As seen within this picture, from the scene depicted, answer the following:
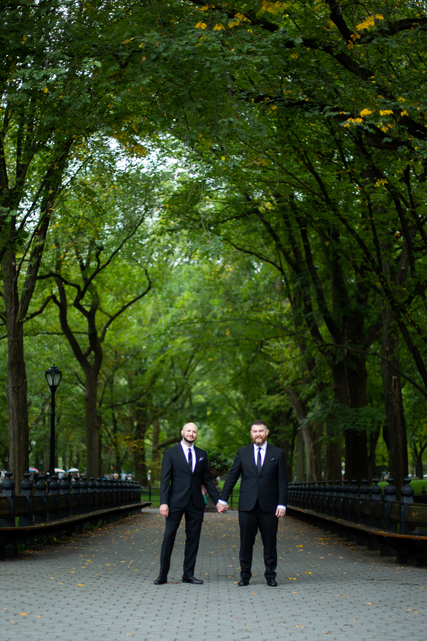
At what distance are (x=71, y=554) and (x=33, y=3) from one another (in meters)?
8.23

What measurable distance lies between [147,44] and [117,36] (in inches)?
25.6

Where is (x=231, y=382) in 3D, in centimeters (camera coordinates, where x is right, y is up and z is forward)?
(70, -242, 2616)

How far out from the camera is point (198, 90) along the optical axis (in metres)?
11.2

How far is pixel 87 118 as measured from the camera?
37.1ft

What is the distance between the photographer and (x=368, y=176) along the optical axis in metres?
16.2

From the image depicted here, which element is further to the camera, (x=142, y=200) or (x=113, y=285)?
(x=113, y=285)

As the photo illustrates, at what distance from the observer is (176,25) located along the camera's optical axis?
34.1 ft

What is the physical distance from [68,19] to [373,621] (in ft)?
30.0

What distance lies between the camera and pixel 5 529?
8844 millimetres

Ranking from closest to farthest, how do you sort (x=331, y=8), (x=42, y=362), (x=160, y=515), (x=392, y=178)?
(x=331, y=8)
(x=392, y=178)
(x=160, y=515)
(x=42, y=362)

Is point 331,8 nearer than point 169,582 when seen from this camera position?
No

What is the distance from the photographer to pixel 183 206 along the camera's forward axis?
35.0ft

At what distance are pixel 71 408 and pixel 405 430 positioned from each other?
22.1 metres

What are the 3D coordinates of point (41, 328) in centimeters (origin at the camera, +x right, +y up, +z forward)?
(-754, -36, 2909)

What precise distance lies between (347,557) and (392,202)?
793 cm

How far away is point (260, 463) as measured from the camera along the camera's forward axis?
7.74m

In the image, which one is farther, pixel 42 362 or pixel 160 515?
pixel 42 362

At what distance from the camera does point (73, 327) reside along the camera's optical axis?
33375mm

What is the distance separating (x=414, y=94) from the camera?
10273 mm

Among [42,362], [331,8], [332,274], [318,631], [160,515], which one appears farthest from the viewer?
[42,362]

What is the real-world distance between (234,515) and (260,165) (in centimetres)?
1885

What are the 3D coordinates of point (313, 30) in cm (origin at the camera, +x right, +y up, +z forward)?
(166, 483, 1104)
